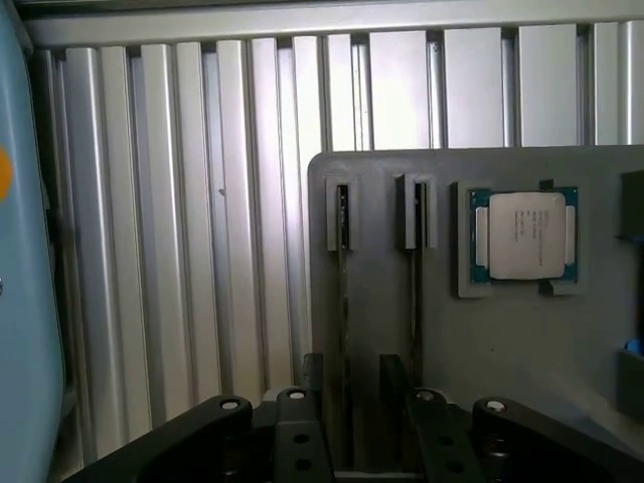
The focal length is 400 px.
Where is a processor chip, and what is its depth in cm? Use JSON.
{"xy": [523, 233], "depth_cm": 18.9}
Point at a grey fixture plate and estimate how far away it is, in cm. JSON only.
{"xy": [503, 342], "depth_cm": 20.5}
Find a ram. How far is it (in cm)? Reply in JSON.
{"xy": [342, 292], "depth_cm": 20.1}
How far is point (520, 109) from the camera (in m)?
0.207
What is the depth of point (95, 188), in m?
0.209
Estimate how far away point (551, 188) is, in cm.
19.3
